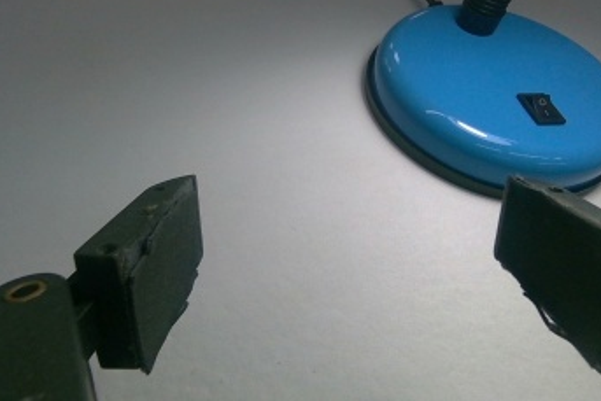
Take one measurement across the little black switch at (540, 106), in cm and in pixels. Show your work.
Physical size: about 2.0 cm
Endpoints: (531, 93), (553, 125)
Apparent size = sqrt((553 - 531)^2 + (125 - 93)^2) = 39 px
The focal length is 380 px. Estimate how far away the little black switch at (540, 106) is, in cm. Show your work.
Depth = focal length * physical size / apparent size = 380 * 2.0 / 39 = 19.5 cm
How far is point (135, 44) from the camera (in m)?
0.220
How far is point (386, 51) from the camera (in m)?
0.206
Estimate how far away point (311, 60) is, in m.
0.230
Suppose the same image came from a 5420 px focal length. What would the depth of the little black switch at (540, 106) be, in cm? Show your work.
Depth = focal length * physical size / apparent size = 5420 * 2.0 / 39 = 277.9 cm
